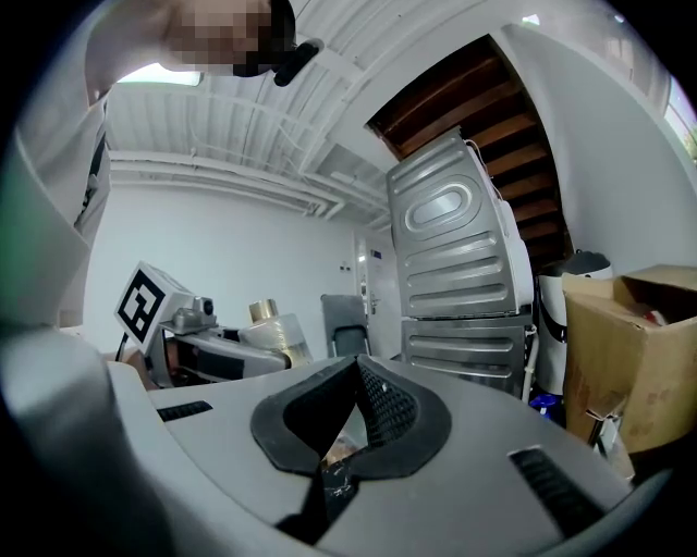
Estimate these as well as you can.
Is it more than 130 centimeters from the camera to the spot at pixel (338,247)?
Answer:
Yes
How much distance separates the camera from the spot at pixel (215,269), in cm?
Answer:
134.5
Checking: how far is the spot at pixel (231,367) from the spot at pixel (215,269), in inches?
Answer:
70.5
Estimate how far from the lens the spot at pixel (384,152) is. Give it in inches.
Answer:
53.0
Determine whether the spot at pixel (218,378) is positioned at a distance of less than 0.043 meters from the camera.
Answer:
No
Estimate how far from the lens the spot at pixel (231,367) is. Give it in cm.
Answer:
10.7
